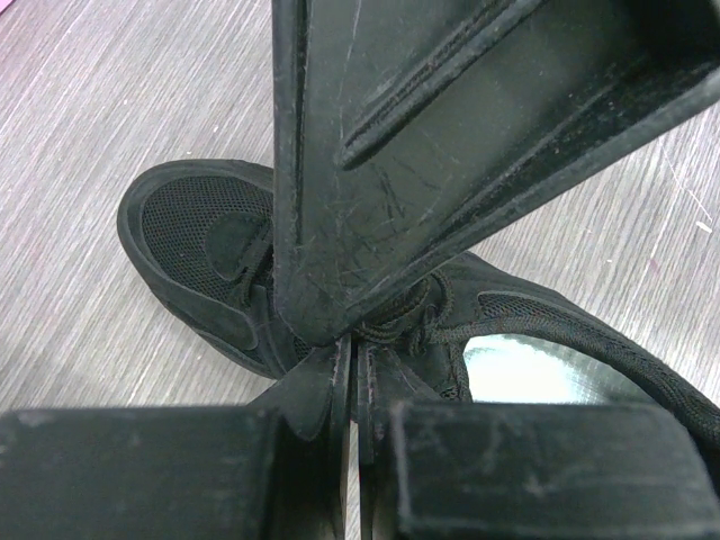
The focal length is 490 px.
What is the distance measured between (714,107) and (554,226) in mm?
119

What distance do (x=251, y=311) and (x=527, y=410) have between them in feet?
0.566

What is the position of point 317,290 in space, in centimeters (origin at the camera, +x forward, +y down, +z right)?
(9.1, 0.4, -0.8)

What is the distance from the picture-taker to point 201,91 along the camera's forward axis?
0.302 meters

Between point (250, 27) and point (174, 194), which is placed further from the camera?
point (250, 27)

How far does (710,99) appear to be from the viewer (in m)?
0.061

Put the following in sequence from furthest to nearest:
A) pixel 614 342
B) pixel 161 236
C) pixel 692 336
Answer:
pixel 692 336 > pixel 161 236 > pixel 614 342

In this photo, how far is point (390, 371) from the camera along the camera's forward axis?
99 millimetres

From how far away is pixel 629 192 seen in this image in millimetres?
266

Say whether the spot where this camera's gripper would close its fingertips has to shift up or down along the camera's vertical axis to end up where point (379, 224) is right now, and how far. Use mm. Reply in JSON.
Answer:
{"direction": "up", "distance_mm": 27}

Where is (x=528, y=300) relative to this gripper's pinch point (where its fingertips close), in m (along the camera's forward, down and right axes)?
(0.019, -0.008, 0.061)

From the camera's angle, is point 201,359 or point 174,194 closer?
point 174,194

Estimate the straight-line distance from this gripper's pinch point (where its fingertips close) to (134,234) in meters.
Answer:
0.127

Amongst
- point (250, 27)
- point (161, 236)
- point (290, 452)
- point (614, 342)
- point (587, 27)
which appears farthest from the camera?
point (250, 27)

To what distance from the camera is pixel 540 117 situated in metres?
0.075

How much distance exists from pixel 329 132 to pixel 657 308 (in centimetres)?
23.9

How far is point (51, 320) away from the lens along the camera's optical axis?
0.275 meters

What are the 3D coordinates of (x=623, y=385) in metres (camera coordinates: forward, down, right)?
(0.195, 0.047, 0.107)

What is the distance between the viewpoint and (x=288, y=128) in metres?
0.076

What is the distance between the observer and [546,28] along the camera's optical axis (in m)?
0.069

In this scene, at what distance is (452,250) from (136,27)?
1.063ft

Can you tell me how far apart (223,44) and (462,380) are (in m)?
0.264

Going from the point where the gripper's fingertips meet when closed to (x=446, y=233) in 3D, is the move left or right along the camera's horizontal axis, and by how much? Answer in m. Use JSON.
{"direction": "right", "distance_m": 0.018}

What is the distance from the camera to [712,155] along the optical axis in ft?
0.876

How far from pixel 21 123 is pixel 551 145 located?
0.346 meters

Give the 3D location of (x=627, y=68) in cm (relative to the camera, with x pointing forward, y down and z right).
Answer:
(7.1, -3.0, 3.9)

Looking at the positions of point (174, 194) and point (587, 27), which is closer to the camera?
point (587, 27)
